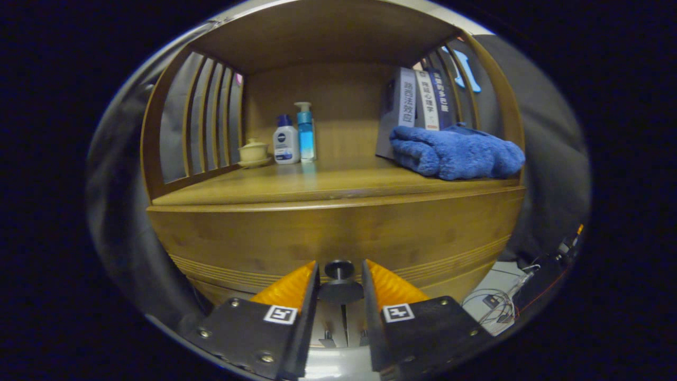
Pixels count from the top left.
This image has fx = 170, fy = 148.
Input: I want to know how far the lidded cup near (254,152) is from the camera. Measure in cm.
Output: 37.1
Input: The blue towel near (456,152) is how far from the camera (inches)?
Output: 5.6
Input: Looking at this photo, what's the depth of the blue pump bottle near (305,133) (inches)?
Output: 15.6
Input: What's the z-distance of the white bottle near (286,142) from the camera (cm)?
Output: 38.0
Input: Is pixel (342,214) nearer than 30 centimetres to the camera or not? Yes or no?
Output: Yes.
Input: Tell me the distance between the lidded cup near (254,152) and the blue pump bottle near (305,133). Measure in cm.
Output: 13.8
